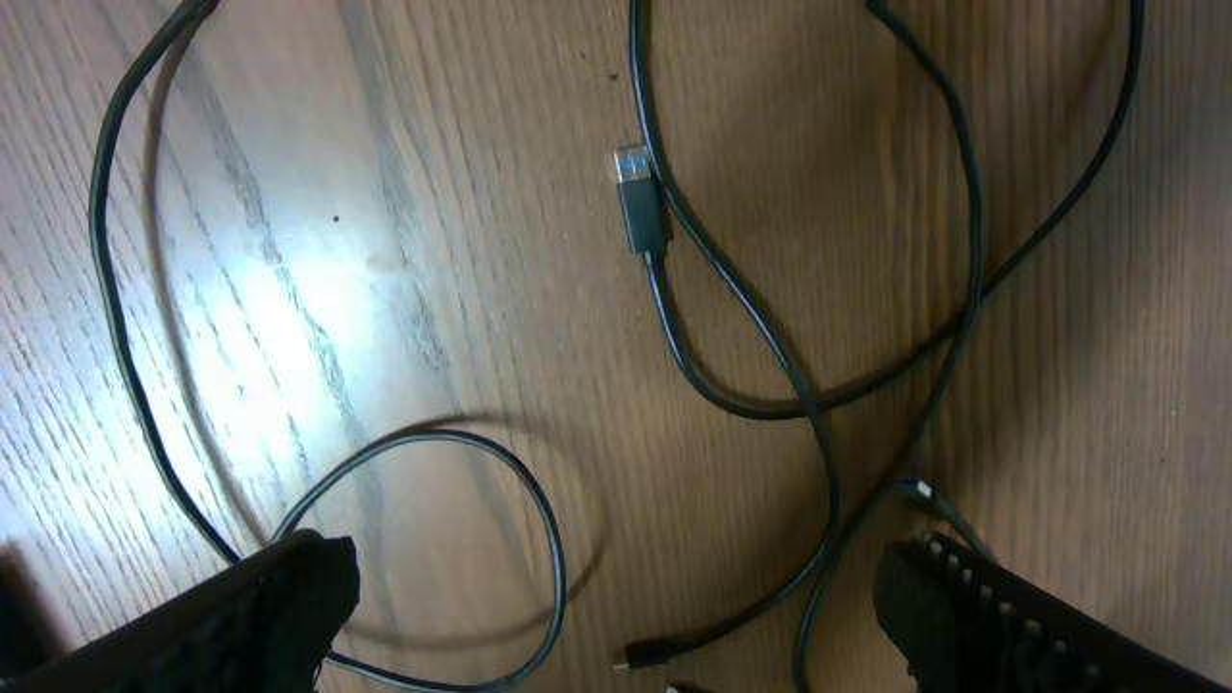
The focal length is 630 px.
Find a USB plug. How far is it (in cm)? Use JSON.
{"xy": [640, 193], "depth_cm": 24.2}
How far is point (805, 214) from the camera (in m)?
0.26
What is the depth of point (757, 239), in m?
0.26
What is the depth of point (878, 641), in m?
0.31
